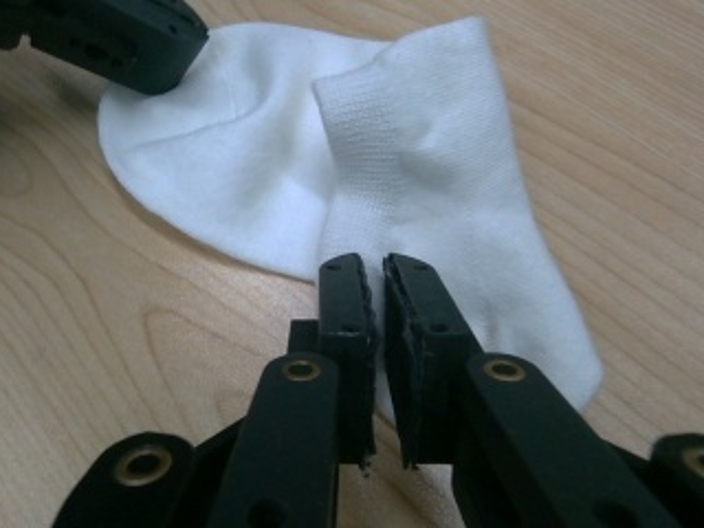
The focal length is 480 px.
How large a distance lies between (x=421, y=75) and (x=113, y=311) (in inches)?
3.56

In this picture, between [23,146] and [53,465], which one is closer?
[53,465]

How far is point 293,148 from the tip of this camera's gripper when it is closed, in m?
0.046

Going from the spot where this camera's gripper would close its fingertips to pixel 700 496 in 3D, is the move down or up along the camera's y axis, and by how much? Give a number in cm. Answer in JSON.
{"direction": "down", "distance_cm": 1.6}

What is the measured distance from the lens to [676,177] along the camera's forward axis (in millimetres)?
136

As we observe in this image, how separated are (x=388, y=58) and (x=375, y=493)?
92 millimetres

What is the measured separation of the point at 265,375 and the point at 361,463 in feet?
0.080

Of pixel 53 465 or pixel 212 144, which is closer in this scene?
pixel 53 465

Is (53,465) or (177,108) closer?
(53,465)

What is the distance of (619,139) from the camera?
141mm

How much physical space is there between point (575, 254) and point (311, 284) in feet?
0.222

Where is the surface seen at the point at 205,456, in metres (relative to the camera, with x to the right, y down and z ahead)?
(-0.019, 0.025, 0.061)

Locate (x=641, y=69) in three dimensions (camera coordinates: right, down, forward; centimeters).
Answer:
(9.0, -6.1, 15.3)

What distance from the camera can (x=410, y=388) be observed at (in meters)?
0.077

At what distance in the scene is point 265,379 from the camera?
67 mm

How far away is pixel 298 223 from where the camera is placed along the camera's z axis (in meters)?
0.120

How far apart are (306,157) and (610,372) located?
0.090m

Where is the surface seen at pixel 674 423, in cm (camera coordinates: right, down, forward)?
(7.0, 3.5, 10.7)

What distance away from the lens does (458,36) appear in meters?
0.102

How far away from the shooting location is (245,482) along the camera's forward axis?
0.050 meters

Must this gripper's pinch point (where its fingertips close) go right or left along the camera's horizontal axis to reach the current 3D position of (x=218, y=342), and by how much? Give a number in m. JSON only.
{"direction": "left", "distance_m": 0.035}

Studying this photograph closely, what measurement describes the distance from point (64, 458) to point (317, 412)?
0.072 meters

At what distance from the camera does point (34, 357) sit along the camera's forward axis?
0.107 metres

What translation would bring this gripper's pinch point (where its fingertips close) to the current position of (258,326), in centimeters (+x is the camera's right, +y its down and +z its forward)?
(-2.6, 0.6, 0.0)

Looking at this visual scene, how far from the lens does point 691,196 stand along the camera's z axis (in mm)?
133
